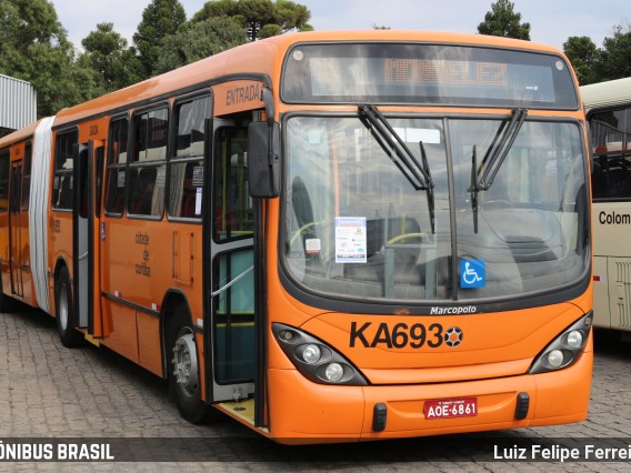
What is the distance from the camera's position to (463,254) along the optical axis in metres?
6.99

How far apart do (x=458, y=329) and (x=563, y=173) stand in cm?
144

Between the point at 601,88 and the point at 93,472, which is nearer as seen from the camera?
the point at 93,472

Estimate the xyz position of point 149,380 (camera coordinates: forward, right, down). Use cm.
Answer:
(1113, -176, 153)

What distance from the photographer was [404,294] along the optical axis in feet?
22.6

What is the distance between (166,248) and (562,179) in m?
3.55

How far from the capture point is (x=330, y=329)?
673 cm

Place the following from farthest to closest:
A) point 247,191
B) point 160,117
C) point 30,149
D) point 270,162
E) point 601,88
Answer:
point 30,149, point 601,88, point 160,117, point 247,191, point 270,162

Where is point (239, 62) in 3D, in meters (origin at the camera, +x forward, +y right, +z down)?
(7.83, -0.57, -1.30)

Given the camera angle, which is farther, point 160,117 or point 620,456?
point 160,117

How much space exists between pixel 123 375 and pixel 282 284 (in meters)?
5.12

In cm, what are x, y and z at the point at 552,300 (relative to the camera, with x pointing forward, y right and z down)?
(721, 162, 44)

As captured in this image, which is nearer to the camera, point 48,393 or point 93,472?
point 93,472

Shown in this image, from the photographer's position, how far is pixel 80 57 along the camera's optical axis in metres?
49.6

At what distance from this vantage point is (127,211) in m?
10.5

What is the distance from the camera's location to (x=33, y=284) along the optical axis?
51.3ft

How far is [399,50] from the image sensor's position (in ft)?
23.7

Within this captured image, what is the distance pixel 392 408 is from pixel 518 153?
78.2 inches

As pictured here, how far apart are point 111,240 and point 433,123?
5057 millimetres

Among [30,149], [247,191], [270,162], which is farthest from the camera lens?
[30,149]

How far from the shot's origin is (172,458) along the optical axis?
750 centimetres

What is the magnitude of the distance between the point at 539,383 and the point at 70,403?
15.1 feet

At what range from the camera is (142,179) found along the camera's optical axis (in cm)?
1010
